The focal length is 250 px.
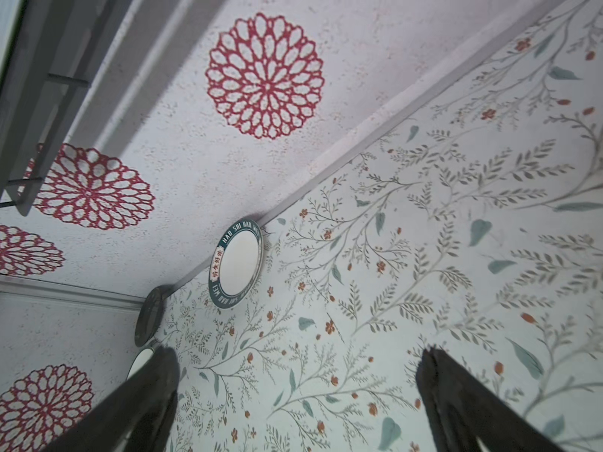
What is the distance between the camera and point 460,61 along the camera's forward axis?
0.370 m

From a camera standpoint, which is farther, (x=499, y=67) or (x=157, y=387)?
(x=499, y=67)

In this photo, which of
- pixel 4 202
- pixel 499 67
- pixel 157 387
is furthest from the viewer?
pixel 4 202

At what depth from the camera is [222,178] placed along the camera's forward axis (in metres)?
0.490

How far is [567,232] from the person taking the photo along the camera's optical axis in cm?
23.0

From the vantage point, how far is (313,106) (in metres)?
0.407

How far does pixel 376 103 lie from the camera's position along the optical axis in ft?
1.375

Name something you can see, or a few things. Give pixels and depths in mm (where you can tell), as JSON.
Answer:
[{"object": "white plate", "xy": [141, 360]}, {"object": "small black round plate", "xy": [150, 313], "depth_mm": 729}]

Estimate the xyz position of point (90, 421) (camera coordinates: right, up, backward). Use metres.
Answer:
(-0.052, -0.045, -0.064)

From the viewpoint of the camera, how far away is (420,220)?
1.059ft

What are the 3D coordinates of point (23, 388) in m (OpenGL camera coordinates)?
(-0.612, -0.335, -0.571)

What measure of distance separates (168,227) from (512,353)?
608mm

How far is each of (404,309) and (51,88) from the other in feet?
1.361

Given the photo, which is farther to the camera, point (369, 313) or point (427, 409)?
point (369, 313)

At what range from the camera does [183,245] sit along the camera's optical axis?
2.081 feet

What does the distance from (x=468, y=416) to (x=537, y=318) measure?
22.7 centimetres

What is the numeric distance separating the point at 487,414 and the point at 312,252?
0.363 m

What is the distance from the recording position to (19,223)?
48.9 centimetres
